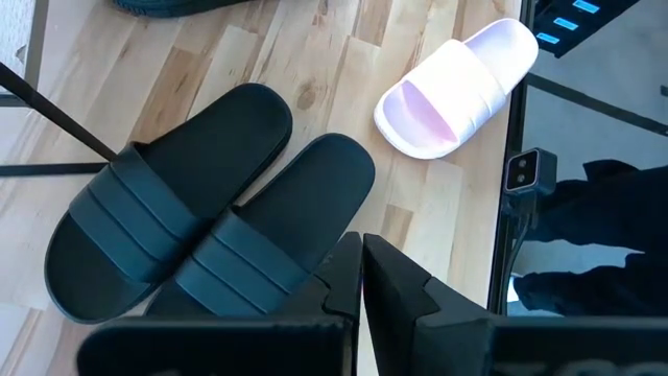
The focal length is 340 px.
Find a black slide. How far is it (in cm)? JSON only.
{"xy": [138, 218], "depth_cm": 25.8}
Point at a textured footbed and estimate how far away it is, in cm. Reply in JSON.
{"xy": [212, 156], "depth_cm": 30.6}
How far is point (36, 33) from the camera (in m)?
0.197
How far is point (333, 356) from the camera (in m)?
0.036
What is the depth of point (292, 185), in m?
0.326
